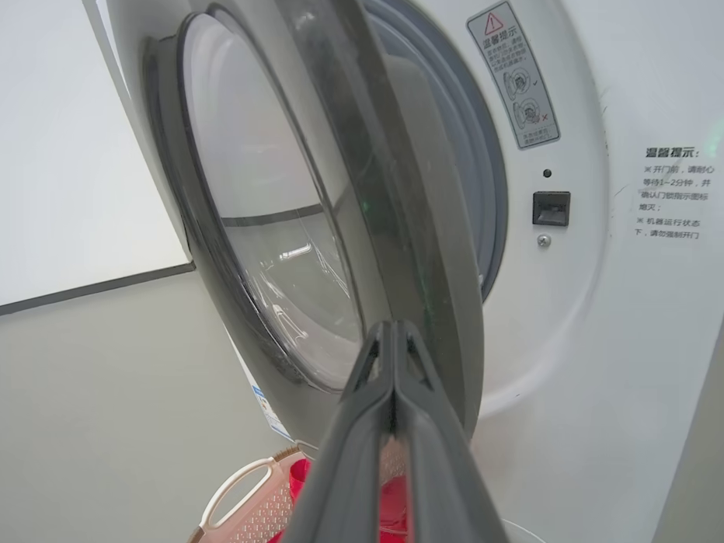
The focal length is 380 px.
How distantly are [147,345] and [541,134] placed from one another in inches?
42.21

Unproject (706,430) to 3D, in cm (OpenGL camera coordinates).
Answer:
(53.8, -25.0, -55.2)

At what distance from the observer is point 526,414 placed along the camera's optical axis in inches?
12.16

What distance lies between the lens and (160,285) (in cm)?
124.7

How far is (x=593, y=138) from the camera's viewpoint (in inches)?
8.07

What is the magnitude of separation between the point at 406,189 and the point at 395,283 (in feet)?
0.089

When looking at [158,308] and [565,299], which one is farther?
[158,308]

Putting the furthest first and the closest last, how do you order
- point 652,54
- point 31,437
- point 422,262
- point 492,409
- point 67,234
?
point 67,234 → point 31,437 → point 492,409 → point 652,54 → point 422,262

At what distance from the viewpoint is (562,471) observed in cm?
31.1

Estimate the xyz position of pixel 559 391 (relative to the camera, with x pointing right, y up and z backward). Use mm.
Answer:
(149, -91, -278)

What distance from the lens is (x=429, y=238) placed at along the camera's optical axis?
105mm

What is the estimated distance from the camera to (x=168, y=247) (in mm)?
1281

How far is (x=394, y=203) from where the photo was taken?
99 millimetres

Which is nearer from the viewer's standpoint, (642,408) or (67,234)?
(642,408)

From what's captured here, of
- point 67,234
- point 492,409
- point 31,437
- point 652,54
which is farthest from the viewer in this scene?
point 67,234

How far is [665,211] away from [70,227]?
1.399 m

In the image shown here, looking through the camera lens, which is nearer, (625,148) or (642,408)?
(625,148)

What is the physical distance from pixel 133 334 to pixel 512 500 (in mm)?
1035

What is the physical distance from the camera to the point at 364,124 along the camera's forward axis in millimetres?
93

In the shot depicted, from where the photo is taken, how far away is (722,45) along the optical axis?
0.486ft

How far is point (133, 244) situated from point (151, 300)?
20.1cm

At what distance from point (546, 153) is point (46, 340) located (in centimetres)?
131.6

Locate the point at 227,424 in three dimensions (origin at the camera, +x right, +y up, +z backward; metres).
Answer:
(-0.280, -0.319, -0.804)
